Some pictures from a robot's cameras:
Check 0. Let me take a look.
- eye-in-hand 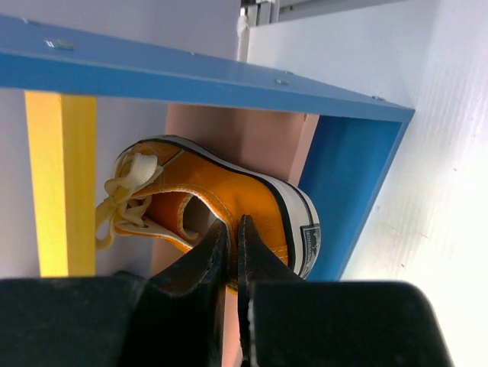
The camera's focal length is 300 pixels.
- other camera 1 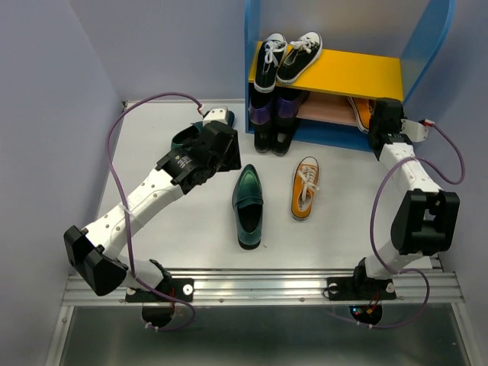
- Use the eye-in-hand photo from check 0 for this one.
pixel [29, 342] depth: 30 millimetres.
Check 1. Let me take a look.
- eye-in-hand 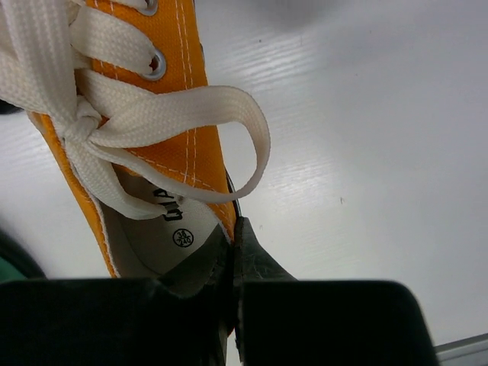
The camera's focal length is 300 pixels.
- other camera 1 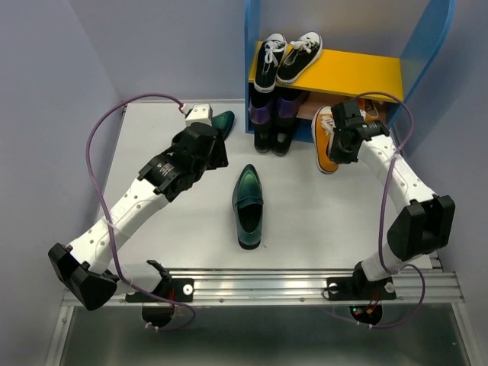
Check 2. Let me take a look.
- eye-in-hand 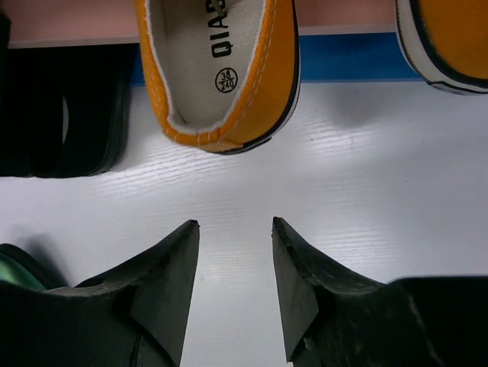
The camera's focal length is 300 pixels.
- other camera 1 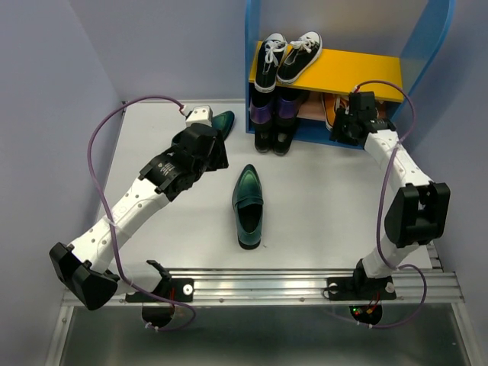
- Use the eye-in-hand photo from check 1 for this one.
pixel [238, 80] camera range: 284 millimetres.
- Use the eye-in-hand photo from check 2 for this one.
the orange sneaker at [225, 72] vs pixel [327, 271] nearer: Pixel [327, 271].
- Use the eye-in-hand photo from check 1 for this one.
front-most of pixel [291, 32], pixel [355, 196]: Pixel [291, 32].
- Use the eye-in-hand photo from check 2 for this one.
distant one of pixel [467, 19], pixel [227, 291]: Pixel [227, 291].
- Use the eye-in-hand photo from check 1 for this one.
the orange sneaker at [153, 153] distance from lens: 102 millimetres.
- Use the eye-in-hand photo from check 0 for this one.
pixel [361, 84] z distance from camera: 306 millimetres.
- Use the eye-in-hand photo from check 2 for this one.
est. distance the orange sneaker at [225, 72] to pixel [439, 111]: 235 millimetres.
